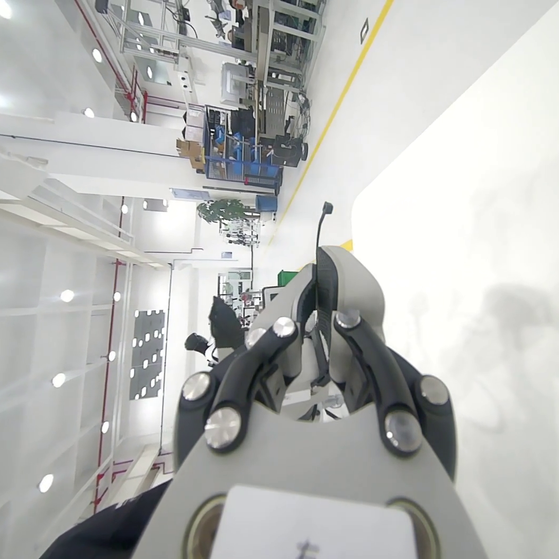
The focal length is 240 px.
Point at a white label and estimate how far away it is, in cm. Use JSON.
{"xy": [319, 524], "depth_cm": 4.5}
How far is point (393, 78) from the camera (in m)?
1.57
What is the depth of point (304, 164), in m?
3.59
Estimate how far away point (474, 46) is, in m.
1.04
